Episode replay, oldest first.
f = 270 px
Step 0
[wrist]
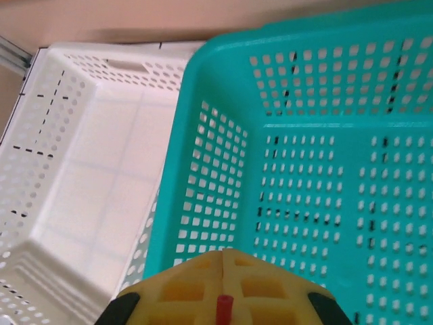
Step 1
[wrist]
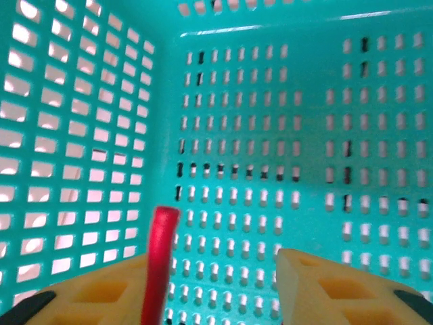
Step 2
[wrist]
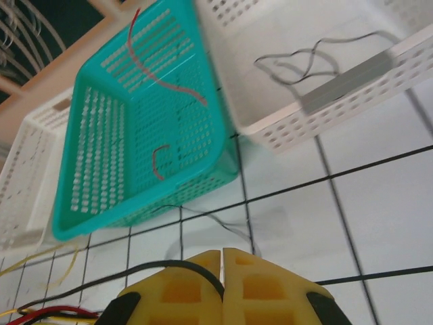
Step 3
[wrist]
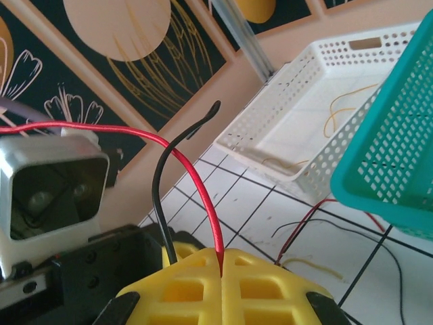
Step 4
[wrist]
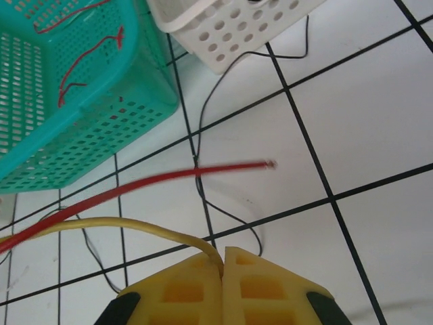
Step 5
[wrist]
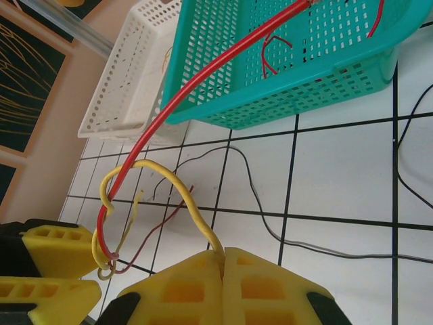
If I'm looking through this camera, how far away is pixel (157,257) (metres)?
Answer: about 0.391 meters
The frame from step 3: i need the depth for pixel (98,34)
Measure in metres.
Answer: about 0.636 meters
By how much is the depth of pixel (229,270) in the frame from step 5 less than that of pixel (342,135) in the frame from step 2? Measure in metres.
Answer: 0.220 meters
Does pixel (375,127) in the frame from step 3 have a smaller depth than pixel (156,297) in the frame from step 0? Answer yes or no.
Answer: no
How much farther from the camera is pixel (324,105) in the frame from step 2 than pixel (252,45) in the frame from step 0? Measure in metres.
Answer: 0.037 meters
